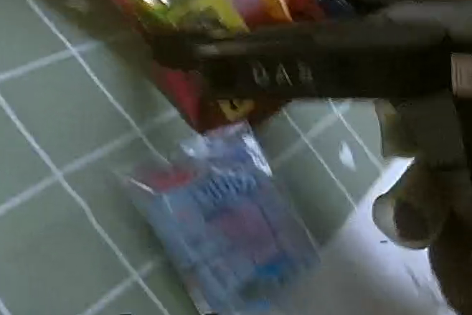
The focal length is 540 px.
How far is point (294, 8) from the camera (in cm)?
25.1
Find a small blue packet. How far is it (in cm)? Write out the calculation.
Pixel: (223, 219)
Edges: (179, 147), (272, 298)
Size in the image = √((272 - 179)² + (298 - 147)²) = 177 px
Physical size ≈ 7.8 cm
Distance from the camera = focal length × physical size / size in the image = 540 × 7.8 / 177 = 23.8 cm
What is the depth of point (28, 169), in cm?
20.0
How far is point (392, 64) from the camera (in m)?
0.154
